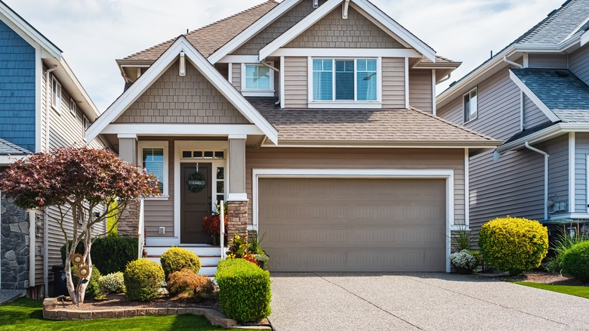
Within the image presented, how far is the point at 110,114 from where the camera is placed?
47.9 feet

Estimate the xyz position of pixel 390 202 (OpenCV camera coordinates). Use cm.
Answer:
(238, 92, 1742)

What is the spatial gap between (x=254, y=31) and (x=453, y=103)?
10330 millimetres

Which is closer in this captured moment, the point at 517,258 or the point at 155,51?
the point at 517,258

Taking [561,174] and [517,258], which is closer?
[517,258]

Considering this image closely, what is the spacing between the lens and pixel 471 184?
945 inches

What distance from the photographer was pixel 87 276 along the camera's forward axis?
11.8m

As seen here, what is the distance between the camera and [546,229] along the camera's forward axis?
15758 millimetres

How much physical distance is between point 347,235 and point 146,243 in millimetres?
4819

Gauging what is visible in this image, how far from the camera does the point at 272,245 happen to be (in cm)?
1711

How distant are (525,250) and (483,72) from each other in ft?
28.2

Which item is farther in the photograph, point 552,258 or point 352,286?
point 552,258

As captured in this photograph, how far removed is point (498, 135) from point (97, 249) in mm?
13473

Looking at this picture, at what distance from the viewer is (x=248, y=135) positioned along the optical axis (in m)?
15.5

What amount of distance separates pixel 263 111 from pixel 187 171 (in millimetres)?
2504

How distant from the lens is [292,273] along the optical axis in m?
16.7

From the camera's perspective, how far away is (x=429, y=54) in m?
18.2

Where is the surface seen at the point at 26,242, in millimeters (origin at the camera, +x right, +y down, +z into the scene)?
(-5820, 1662, 15305)

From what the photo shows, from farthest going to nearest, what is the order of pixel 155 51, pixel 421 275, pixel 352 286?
1. pixel 155 51
2. pixel 421 275
3. pixel 352 286

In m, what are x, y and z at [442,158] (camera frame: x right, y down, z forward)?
(3.65, -0.18, 17.47)

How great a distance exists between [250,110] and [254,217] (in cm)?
321

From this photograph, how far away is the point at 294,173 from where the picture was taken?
17062 millimetres

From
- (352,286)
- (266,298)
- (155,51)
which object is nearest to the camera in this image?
(266,298)
